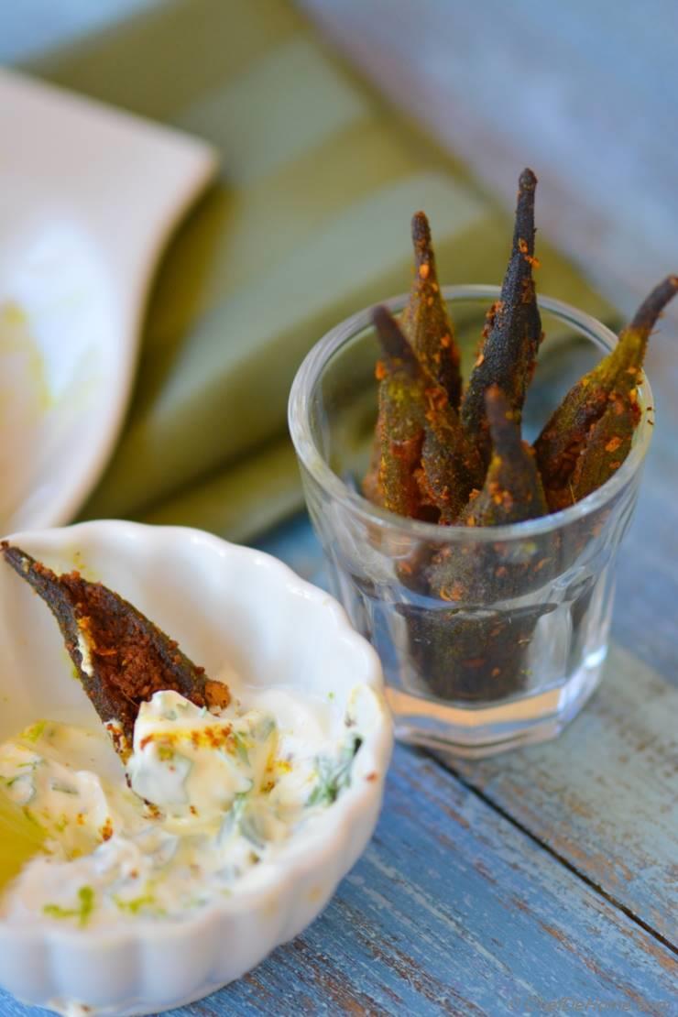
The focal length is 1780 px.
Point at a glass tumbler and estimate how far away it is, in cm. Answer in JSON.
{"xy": [508, 574], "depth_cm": 30.6}
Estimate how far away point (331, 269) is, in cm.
41.3
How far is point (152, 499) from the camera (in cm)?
39.0
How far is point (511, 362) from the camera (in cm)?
31.4
